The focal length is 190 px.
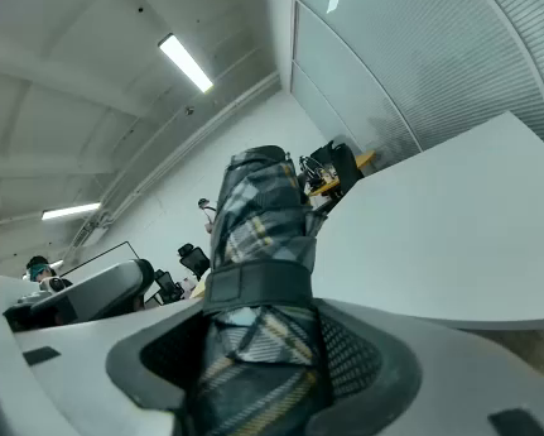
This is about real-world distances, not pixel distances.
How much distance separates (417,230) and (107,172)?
16.666 ft

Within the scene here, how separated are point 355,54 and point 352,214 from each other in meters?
1.385

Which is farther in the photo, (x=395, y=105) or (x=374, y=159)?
(x=374, y=159)

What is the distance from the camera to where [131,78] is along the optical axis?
2.080m

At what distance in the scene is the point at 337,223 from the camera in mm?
903

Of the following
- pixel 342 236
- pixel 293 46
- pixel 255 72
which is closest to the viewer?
pixel 342 236

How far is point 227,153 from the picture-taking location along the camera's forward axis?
3.689m

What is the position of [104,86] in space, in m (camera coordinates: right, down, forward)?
(-2.486, -1.889, 1.850)

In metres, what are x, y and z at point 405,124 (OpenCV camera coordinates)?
(1.109, -0.742, 1.280)

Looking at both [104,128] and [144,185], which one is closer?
[104,128]

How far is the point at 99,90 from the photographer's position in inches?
72.36

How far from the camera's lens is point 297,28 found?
149.2 cm

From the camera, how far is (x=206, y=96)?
321.6 centimetres

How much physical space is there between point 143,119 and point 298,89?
301.2 cm

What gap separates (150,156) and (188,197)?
50.83 inches

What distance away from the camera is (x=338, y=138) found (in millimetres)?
2742

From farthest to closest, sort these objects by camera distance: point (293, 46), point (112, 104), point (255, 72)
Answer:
1. point (255, 72)
2. point (112, 104)
3. point (293, 46)

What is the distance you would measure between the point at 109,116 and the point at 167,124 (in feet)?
3.673

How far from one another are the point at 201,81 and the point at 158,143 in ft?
6.918

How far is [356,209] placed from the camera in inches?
34.75

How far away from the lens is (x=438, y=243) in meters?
0.353

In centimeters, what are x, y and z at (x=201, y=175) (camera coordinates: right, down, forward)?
(-149.4, -89.3, 380.3)

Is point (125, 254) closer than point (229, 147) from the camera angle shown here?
Yes
